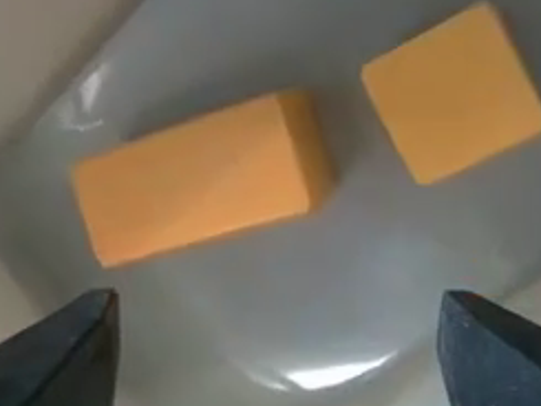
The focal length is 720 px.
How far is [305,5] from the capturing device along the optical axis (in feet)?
0.62

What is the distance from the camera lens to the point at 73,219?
0.22m

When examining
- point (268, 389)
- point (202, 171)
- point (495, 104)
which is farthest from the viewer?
point (268, 389)

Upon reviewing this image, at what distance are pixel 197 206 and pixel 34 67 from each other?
0.06 metres

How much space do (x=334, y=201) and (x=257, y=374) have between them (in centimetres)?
5.9

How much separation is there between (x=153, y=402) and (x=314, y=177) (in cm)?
10.0

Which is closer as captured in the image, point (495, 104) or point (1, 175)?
point (495, 104)

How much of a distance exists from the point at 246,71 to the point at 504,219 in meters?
0.08

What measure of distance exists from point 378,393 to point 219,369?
5.0cm

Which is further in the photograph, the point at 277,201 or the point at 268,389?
the point at 268,389

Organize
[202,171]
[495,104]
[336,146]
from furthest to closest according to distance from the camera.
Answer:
1. [336,146]
2. [202,171]
3. [495,104]

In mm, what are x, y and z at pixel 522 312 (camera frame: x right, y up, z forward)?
(60, -26, 176)

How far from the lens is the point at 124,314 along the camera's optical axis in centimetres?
22.4

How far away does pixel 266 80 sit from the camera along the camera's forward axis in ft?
0.65

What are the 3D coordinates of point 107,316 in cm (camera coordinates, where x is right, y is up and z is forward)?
(-2.1, -1.5, 9.2)

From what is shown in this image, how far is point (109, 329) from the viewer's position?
93 millimetres

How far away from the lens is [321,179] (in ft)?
0.60

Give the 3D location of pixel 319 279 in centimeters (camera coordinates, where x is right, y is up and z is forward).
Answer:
(1.3, -2.2, 20.4)

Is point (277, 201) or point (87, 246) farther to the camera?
point (87, 246)

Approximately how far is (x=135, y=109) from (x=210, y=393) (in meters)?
0.09

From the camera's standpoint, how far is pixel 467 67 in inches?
5.93

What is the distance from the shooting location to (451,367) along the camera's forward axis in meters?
0.10

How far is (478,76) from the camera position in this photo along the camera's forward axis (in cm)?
15.0
